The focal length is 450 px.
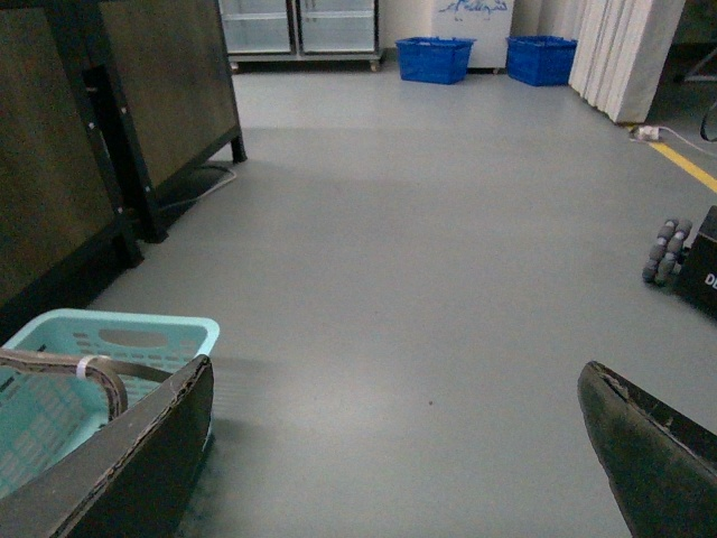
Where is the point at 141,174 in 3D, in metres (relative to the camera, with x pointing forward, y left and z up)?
(1.121, 0.549, 0.254)

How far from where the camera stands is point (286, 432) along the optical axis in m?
0.679

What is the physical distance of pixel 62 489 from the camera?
2.43 inches

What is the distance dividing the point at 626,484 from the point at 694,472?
0.053 feet

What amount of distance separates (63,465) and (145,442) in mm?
11

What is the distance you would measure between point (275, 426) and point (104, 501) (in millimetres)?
662

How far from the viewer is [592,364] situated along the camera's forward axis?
0.097 meters

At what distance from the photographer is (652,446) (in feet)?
0.252

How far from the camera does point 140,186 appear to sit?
1.120m

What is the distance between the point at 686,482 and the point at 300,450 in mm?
641

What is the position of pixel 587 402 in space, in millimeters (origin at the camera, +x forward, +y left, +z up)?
(95, -49, -28)

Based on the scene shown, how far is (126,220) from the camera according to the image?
3.543ft

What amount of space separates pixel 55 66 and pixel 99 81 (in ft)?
0.422

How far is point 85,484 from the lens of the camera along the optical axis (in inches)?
2.46

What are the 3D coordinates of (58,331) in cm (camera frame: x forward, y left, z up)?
(63.0, 42.8, -8.1)

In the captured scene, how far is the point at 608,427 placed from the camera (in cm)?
8.7

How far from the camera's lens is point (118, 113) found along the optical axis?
3.353 feet
